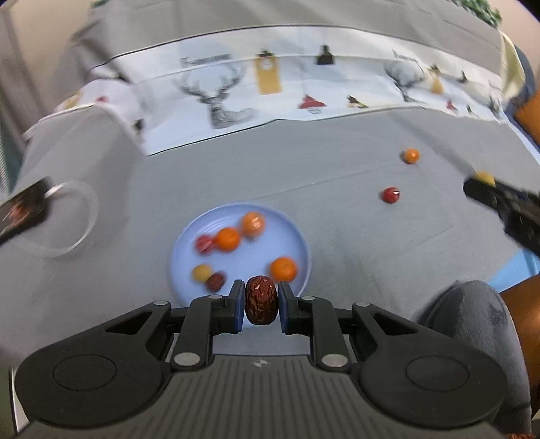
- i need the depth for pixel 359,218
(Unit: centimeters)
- around 40.2 cm
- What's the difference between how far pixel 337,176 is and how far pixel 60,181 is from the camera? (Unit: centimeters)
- around 20.1 cm
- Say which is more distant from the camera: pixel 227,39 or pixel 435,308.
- pixel 227,39
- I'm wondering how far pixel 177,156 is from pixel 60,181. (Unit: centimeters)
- around 27.7 cm
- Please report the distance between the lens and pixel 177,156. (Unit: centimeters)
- around 50.3 cm
